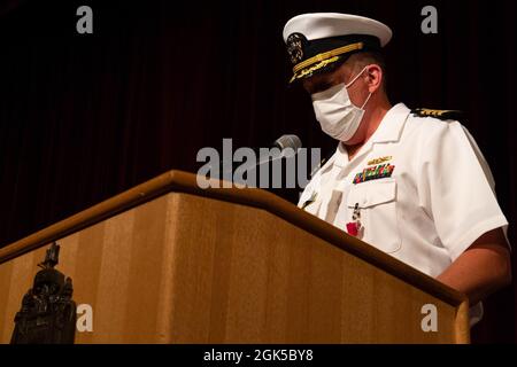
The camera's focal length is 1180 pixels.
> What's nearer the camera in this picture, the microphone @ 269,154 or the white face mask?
The microphone
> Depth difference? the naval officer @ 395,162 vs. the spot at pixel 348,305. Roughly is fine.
0.7 meters
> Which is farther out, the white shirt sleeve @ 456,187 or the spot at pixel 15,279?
The white shirt sleeve @ 456,187
